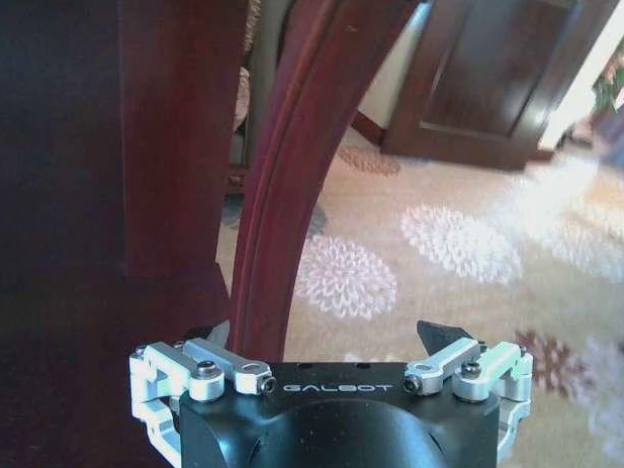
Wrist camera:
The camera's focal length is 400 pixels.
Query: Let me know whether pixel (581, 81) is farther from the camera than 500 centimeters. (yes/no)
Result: No.
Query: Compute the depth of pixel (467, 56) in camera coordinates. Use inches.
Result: 67.9 inches.
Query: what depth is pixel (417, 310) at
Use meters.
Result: 1.023 meters.
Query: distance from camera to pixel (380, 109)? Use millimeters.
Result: 1974 millimeters.
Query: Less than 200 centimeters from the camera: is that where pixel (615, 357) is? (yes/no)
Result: Yes.
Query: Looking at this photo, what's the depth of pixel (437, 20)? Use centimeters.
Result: 162.1 centimeters.
